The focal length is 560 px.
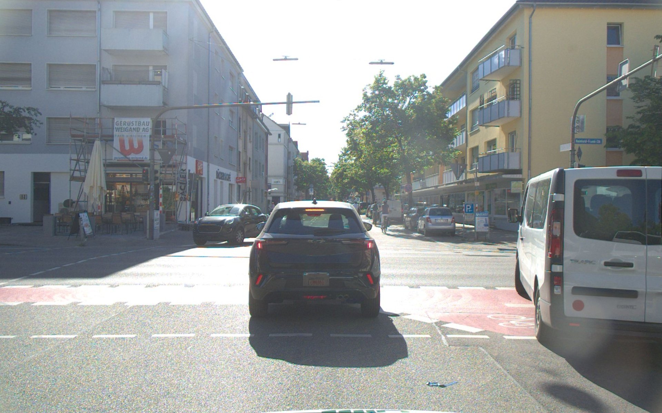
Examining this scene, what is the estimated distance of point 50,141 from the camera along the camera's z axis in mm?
30485

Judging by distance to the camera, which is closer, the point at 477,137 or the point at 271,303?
the point at 271,303

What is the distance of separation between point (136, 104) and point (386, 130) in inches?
642

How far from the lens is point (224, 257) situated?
15302 mm

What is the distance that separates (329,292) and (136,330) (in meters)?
2.42

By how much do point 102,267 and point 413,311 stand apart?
8.12 meters

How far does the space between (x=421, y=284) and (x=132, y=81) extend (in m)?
23.6

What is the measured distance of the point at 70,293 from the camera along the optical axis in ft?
31.6

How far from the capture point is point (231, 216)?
21346 mm

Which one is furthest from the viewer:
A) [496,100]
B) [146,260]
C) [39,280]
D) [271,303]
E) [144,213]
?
[496,100]

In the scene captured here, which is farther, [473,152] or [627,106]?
[473,152]

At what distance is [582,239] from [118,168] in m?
28.7

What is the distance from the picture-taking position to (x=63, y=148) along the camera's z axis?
30317mm

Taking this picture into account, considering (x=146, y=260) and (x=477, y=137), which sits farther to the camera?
(x=477, y=137)

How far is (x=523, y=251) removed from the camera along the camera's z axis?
9.33m

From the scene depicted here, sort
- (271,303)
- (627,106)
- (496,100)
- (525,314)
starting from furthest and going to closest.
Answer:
1. (496,100)
2. (627,106)
3. (525,314)
4. (271,303)

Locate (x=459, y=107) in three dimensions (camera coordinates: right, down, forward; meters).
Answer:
(10.15, -7.55, 45.85)

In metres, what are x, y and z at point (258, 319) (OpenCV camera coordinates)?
(-1.02, 1.45, 7.30)

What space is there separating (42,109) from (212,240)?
15959mm

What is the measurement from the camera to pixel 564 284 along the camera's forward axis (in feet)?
18.6

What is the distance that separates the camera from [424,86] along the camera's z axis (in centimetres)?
4162

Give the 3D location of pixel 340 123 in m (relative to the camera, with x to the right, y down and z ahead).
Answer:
(0.50, -9.89, 72.02)

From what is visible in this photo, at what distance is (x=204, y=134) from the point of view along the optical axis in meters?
34.4
